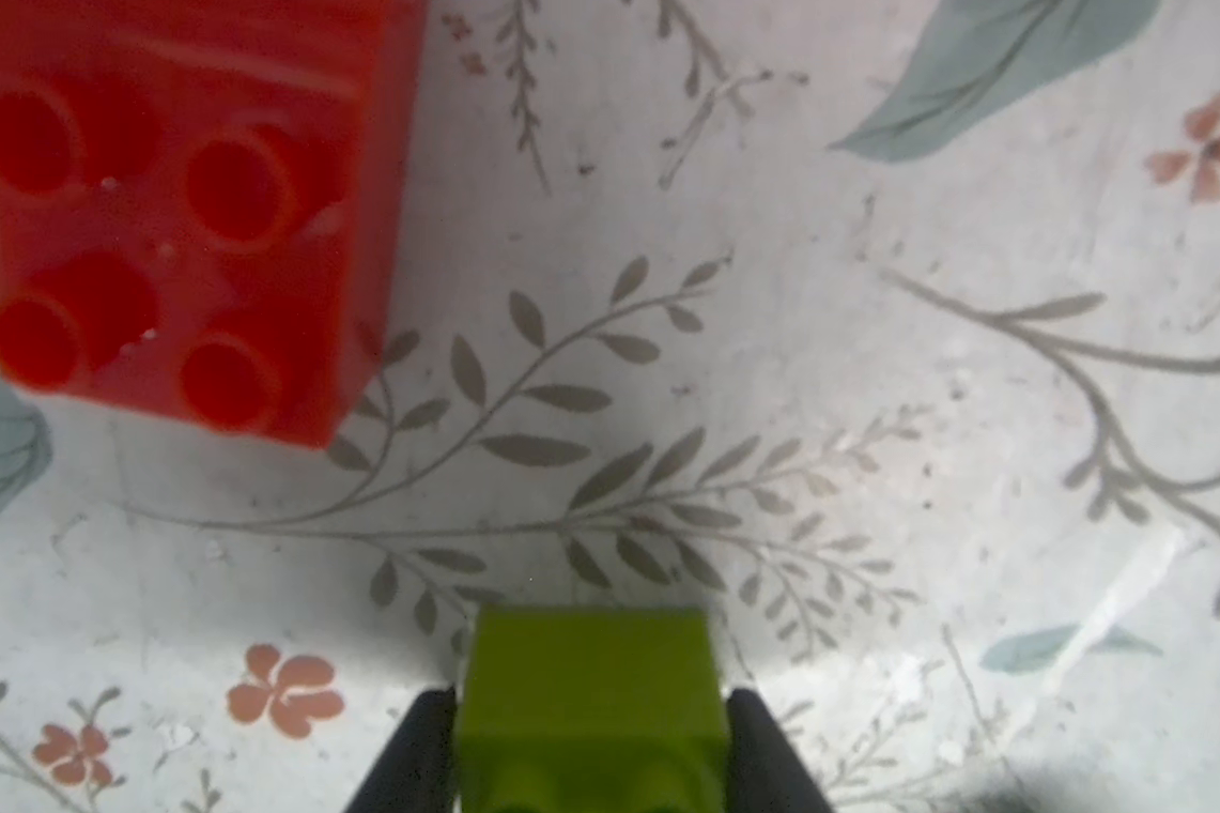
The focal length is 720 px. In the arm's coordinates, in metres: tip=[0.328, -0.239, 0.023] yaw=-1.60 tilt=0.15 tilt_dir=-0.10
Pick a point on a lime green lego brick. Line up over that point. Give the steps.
Lime green lego brick: at (592, 744)
Going straight down, the gripper lands at: (581, 723)
Error right in the picture ≈ 0.001 m
Error up in the picture ≈ 0.009 m (as if seen from straight overhead; perspective puts the point's pixel below the landing spot)
Picture right, in the arm's axes = (cos(yaw), sin(yaw)) = (cos(-1.60), sin(-1.60)) = (-0.029, -1.000)
Picture up, in the arm's axes = (-sin(yaw), cos(yaw)) = (1.000, -0.029)
Move = error right · picture right + error up · picture up = 0.001 · (-0.029, -1.000) + 0.009 · (1.000, -0.029) = (0.009, -0.001) m
Target = tip + move = (0.328, -0.239) + (0.009, -0.001) = (0.337, -0.240) m
Distance to move = √(0.009² + (-0.001)²) = 0.009 m
Lined up before the move (within 0.02 m)? 0.009 < 0.02, so yes
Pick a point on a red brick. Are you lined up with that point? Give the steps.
Red brick: at (189, 143)
Going straight down, the gripper lands at: (581, 723)
Error right in the picture ≈ -0.033 m
Error up in the picture ≈ 0.072 m
Picture right, in the arm's axes = (cos(yaw), sin(yaw)) = (cos(-1.60), sin(-1.60)) = (-0.029, -1.000)
Picture up, in the arm's axes = (-sin(yaw), cos(yaw)) = (1.000, -0.029)
Move = error right · picture right + error up · picture up = -0.033 · (-0.029, -1.000) + 0.072 · (1.000, -0.029) = (0.073, 0.031) m
Target = tip + move = (0.328, -0.239) + (0.073, 0.031) = (0.401, -0.208) m
Distance to move = √(0.073² + 0.031²) = 0.079 m
Lined up (within 0.02 m)? 0.079 ≥ 0.02, so no
